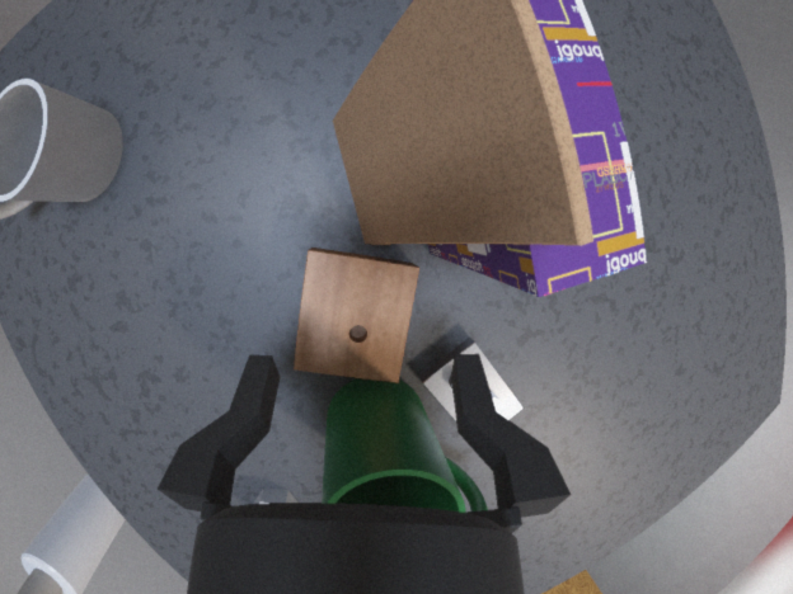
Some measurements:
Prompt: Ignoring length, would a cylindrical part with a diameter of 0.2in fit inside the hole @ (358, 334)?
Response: Yes

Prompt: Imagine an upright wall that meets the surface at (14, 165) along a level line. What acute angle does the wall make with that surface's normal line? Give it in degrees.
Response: Around 90 deg

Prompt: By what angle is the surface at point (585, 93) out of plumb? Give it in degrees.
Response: Around 90 deg

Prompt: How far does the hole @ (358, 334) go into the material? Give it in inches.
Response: Around 0.4in

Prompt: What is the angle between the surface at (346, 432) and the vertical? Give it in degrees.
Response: Around 0 deg

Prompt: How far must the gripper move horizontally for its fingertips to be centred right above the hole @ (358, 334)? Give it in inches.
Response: Around 0.4in

